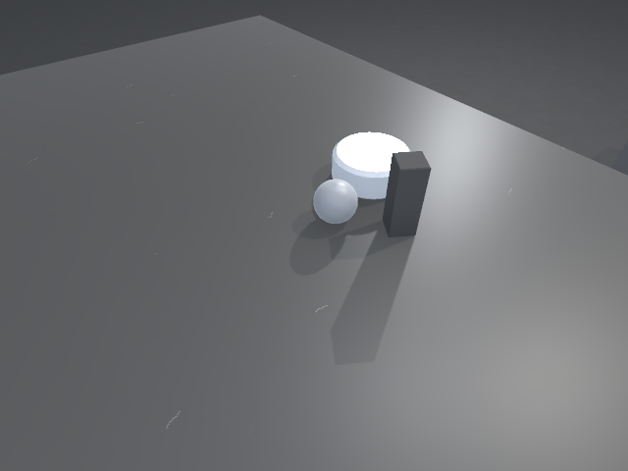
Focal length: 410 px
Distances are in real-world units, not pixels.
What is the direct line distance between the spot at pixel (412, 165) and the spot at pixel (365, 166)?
roughly 81mm

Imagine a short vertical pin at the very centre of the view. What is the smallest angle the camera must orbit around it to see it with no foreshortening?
roughly 44 deg

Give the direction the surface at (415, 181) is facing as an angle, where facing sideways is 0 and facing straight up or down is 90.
roughly 0 deg

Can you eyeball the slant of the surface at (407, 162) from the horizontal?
roughly 0 deg

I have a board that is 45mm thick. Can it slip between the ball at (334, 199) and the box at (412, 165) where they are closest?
no

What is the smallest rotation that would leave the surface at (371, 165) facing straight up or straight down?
roughly 0 deg

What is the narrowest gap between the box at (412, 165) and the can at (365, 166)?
roughly 28mm

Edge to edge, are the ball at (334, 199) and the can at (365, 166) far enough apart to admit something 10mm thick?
yes

